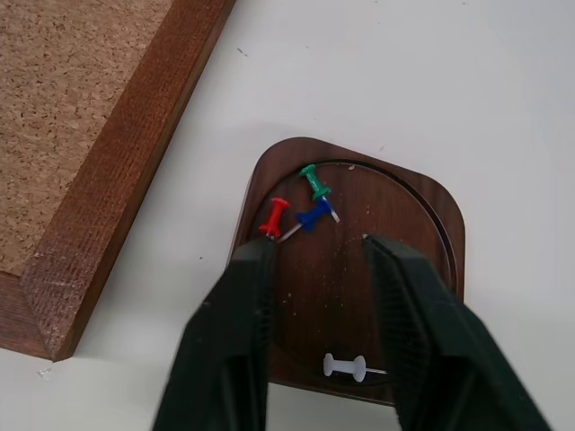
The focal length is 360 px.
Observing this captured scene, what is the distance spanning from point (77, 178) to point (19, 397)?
64 millimetres

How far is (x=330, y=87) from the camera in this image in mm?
158

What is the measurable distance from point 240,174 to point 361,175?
4.8cm

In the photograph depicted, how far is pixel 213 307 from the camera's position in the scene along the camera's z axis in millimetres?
69

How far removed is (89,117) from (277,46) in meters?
0.085

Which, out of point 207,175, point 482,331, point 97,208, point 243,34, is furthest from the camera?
point 243,34

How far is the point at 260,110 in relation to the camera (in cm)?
14.4

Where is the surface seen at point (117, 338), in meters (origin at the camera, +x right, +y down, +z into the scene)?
(-0.051, 0.038, 0.108)

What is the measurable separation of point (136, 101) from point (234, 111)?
3.7cm

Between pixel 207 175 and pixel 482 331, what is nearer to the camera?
pixel 482 331

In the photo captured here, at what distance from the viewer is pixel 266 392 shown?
75mm

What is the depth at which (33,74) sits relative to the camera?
117mm

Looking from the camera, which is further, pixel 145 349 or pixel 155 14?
pixel 155 14

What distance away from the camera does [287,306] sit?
120mm

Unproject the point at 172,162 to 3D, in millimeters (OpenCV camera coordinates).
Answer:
(-40, -19, 128)

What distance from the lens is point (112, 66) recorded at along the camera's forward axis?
0.410 feet

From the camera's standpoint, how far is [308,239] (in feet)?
0.422

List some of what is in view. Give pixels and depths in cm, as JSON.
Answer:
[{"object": "tray", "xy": [423, 211], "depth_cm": 14.2}]
